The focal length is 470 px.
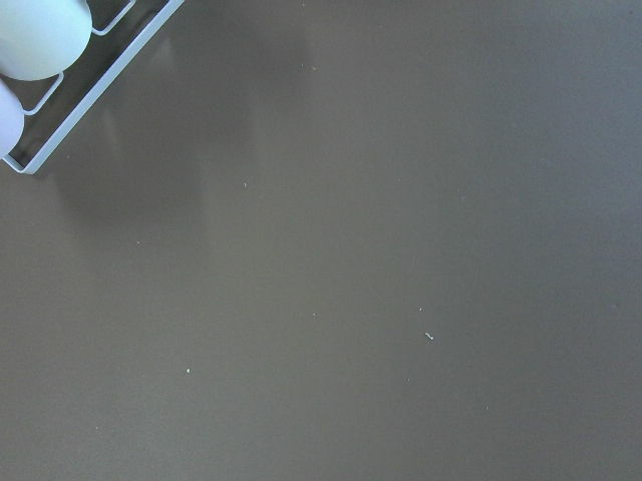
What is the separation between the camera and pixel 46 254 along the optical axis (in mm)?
396

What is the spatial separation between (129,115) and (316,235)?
18.5cm

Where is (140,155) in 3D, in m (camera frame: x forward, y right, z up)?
(0.391, -0.151, 0.073)

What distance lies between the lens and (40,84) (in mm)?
384

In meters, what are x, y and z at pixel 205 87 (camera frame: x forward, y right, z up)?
(0.387, -0.097, 0.129)

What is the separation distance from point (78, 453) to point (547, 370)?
1.341 feet

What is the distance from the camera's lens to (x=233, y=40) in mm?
385

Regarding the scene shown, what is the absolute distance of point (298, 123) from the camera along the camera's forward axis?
0.388m

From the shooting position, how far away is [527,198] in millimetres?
388

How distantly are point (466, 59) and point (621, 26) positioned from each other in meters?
0.130

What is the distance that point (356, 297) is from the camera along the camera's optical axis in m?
0.394

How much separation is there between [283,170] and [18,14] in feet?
0.661

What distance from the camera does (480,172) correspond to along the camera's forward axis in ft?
1.271

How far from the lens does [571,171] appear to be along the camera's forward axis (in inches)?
15.21

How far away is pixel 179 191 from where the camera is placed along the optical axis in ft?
1.286

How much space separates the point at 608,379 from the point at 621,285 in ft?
0.265

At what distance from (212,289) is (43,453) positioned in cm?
20.8

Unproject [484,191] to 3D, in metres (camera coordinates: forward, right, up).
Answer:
(0.388, 0.135, 0.043)
